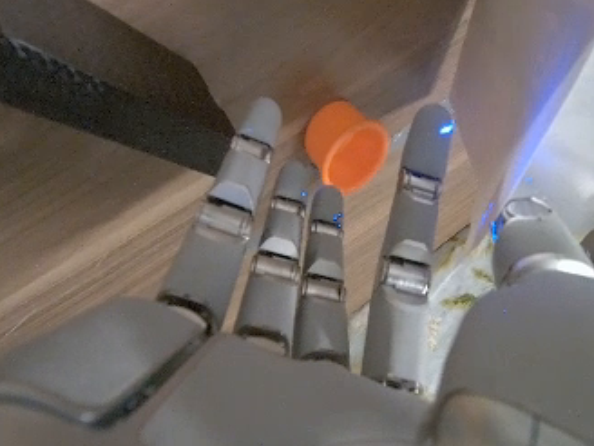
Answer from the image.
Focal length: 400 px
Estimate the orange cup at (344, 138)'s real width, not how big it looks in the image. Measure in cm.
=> 6.1 centimetres
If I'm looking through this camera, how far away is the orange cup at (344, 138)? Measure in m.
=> I'd estimate 0.278 metres.
